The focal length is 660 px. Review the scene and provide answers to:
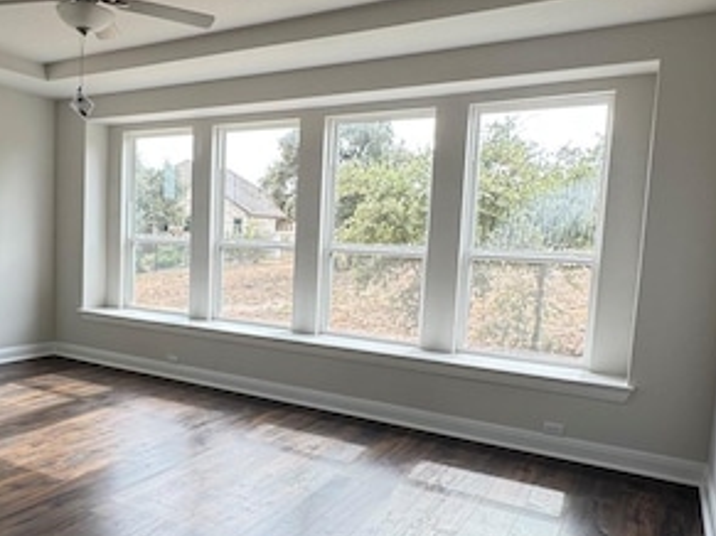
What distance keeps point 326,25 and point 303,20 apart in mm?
176

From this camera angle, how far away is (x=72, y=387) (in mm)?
5095

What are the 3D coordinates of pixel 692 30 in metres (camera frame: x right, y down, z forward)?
(1.73, -1.26, 4.02)

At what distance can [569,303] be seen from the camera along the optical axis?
4656mm

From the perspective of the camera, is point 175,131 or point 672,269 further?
point 175,131

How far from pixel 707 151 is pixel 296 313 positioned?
292 centimetres

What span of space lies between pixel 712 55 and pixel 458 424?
256 centimetres

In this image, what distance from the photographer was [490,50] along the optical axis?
14.8ft

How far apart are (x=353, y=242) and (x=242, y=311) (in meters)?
1.26

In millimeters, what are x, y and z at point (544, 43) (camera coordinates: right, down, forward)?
(1081, -1363, 4398)

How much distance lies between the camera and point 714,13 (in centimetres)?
397

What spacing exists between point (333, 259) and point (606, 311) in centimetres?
197

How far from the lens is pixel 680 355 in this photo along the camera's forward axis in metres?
4.08

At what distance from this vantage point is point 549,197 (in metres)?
4.70

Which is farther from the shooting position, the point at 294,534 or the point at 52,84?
the point at 52,84

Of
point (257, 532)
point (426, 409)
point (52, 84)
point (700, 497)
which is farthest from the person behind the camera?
point (52, 84)

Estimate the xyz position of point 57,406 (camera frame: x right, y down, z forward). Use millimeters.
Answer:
(-2234, 1038, 4506)

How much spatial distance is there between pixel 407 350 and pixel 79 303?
337 cm

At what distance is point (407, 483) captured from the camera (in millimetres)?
3642

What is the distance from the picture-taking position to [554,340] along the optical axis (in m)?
4.71

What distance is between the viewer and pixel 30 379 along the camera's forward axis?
5.24m

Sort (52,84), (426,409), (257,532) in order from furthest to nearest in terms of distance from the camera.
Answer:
1. (52,84)
2. (426,409)
3. (257,532)

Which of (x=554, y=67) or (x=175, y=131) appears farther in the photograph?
(x=175, y=131)
